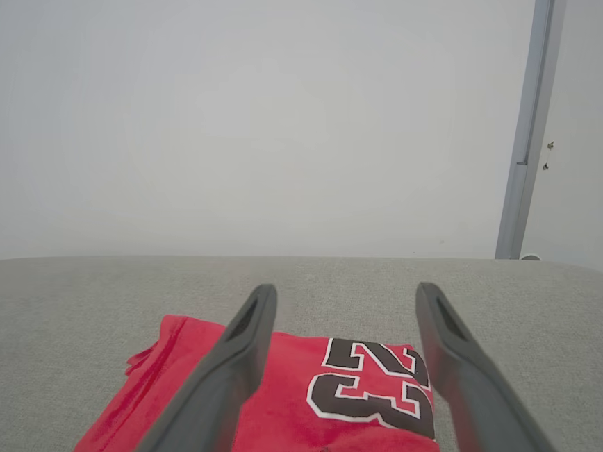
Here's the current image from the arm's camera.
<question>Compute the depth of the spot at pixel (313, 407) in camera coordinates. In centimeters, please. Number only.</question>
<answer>19.5</answer>
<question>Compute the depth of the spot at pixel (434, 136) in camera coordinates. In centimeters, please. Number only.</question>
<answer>54.8</answer>
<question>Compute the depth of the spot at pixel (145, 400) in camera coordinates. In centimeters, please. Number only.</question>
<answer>23.0</answer>
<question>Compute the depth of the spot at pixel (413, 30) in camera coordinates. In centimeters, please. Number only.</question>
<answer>49.2</answer>
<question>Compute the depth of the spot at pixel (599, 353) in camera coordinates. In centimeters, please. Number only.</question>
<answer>25.7</answer>
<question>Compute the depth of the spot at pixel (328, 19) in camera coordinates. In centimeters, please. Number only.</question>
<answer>50.4</answer>
